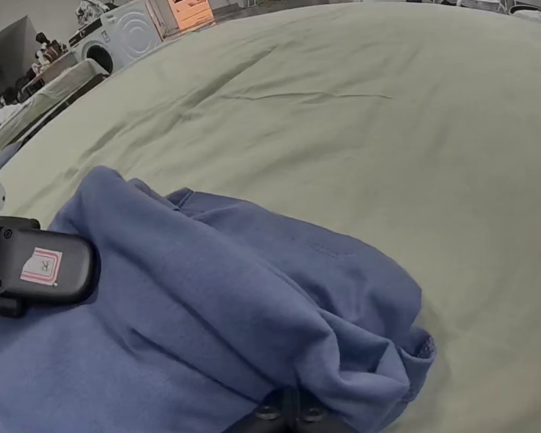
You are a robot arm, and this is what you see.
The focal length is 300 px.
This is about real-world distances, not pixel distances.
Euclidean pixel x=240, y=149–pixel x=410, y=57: 244 mm
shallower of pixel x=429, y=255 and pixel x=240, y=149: pixel x=429, y=255
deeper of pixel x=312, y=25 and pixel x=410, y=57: pixel x=312, y=25
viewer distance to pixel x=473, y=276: 107 mm
